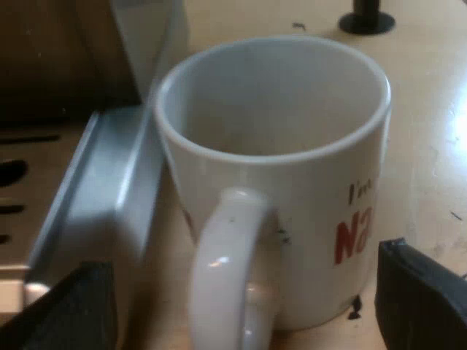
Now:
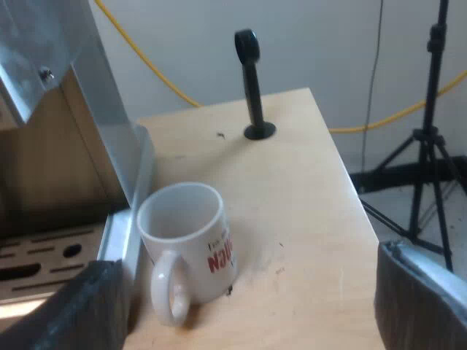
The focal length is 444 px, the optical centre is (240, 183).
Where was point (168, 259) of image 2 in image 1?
[245, 214]
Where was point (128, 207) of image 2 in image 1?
[137, 103]
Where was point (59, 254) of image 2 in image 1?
out of view
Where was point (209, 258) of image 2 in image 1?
[342, 226]
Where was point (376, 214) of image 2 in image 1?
hidden
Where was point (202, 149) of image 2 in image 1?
hidden
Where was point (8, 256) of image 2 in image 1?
out of view
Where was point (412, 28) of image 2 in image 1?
out of view
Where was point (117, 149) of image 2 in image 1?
out of view
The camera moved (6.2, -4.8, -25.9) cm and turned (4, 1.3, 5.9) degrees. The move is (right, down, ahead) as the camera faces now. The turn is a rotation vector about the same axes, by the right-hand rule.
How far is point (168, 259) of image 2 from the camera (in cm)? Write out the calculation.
Match in image 1: (245, 214)
Lens distortion: small
Corrected for the turn = (245, 214) rotated by (-4, -1.3, -5.9) degrees = (240, 245)
Parallax in x = 240 − 168 = 72 px
Pixels from centre = 240 − 240 = 0 px
Depth = (focal length × move right − pixels from centre × move ahead) / parallax = (444 × 6.2 − 0 × (-25.9)) / 72 = (2752.8 − 0) / 72 = 2752.8 / 72 = 38.2 cm
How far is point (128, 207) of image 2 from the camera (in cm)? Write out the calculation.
Match in image 1: (137, 103)
Lens distortion: small
Corrected for the turn = (137, 103) rotated by (-4, -1.3, -5.9) degrees = (121, 146)
Parallax in y = 146 − 207 = -61 px
Pixels from centre = 146 − 183 = -37 px
Depth = (focal length × move down − pixels from centre × move ahead) / parallax = (444 × (-4.8) − (-37) × (-25.9)) / (-61) = (-2131.2 − 958.3) / (-61) = -3089.5 / (-61) = 50.6 cm
